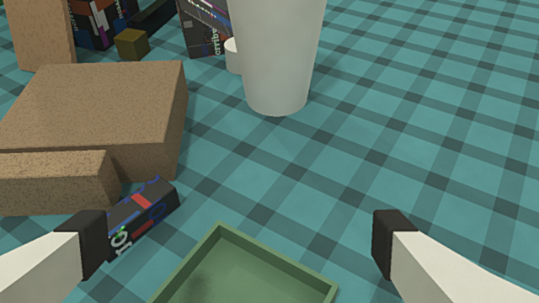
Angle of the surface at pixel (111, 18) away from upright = 0°
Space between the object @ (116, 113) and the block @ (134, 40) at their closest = 66 millimetres
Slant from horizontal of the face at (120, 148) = 89°
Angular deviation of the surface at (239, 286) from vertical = 90°
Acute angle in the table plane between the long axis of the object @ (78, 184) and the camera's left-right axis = 3°
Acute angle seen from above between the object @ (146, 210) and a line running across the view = 51°
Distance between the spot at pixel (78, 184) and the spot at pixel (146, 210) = 46 millimetres
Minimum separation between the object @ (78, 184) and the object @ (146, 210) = 12 millimetres
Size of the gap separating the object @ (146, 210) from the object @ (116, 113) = 10 millimetres
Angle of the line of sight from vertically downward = 46°
